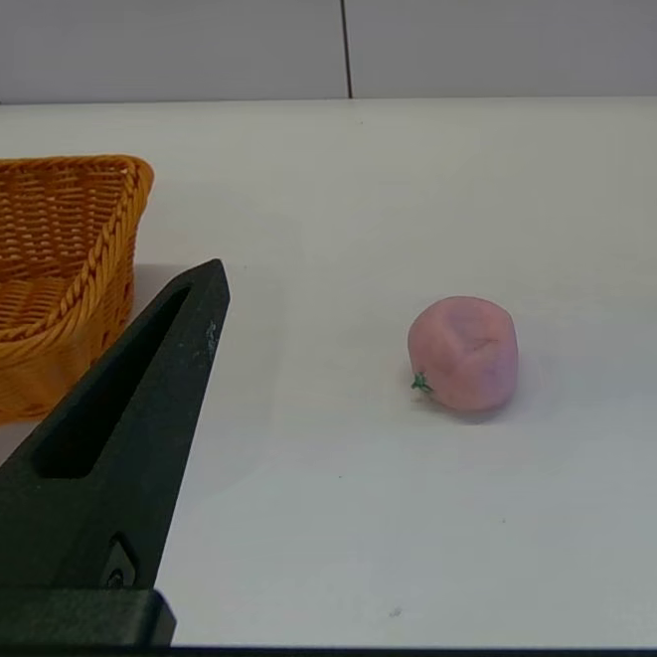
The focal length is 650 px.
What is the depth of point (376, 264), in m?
0.501
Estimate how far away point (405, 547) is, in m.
0.331
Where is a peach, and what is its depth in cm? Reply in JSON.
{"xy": [461, 341], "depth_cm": 37.2}
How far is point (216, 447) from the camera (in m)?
0.382
